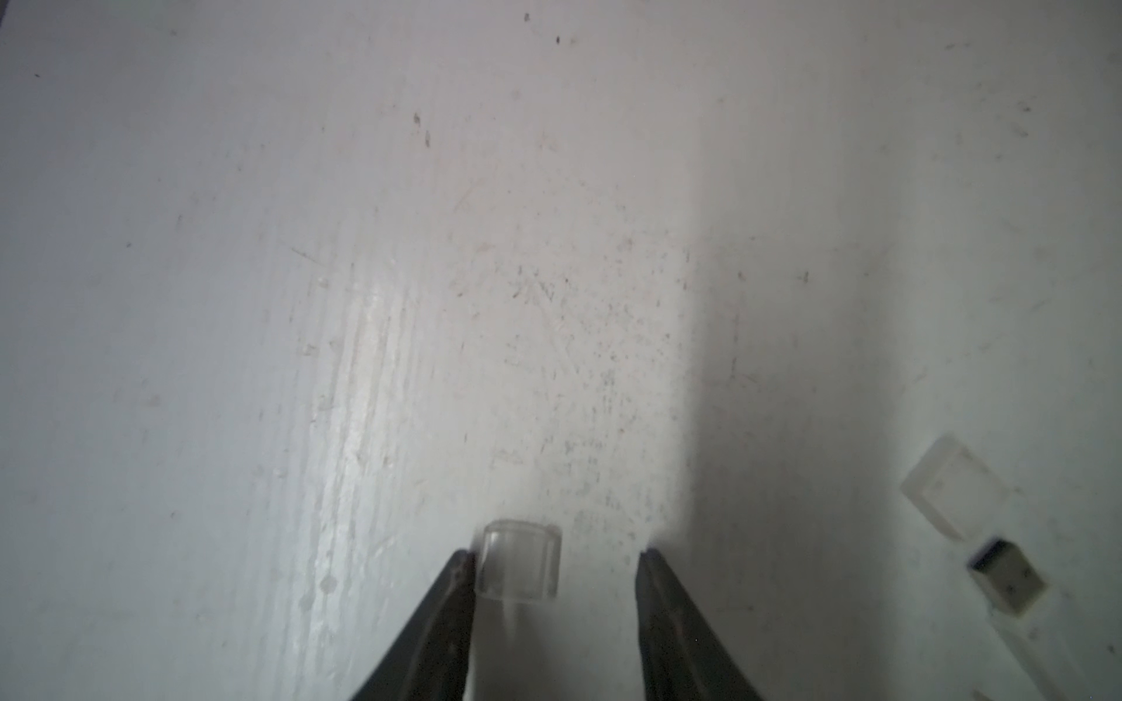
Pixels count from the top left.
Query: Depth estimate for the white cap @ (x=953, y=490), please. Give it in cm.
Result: 10.6
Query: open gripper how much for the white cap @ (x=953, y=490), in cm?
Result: 2.5
